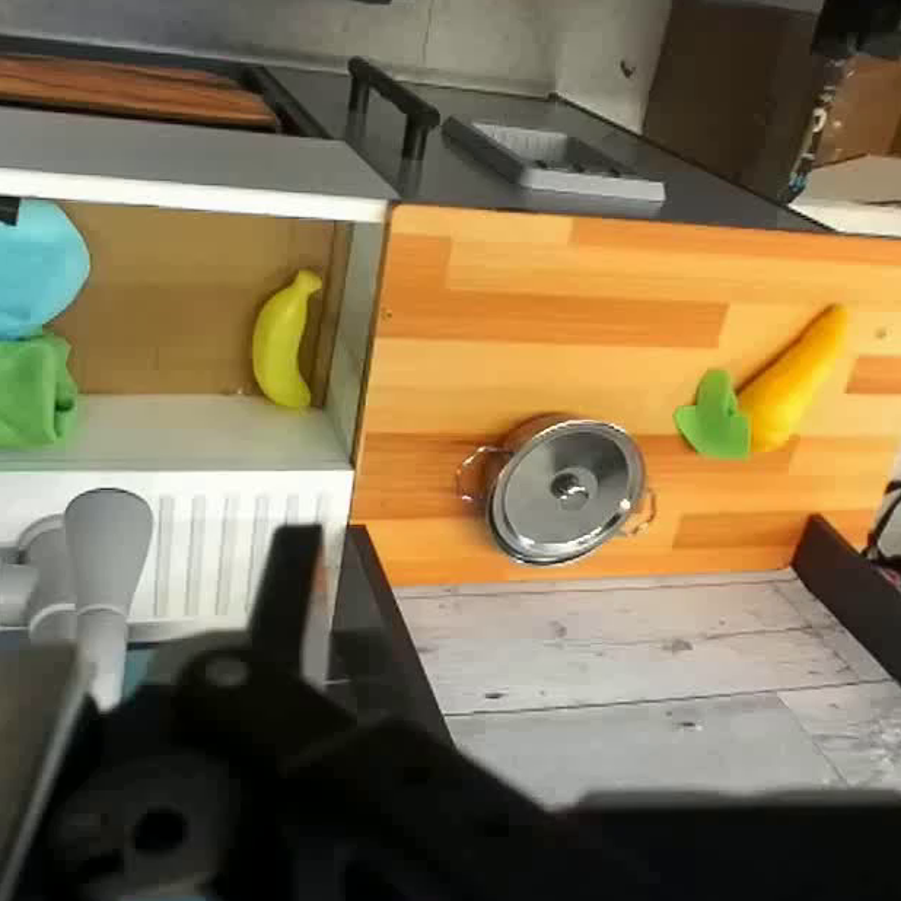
- Is the pot @ (559, 493) small enough across to fit a 20 cm opening? Write 1 for yes and 0 for no.
- 1
- What's the camera depth reading for the pot @ (559, 493)? Reply in plain English.
- Maybe 67.6 cm.
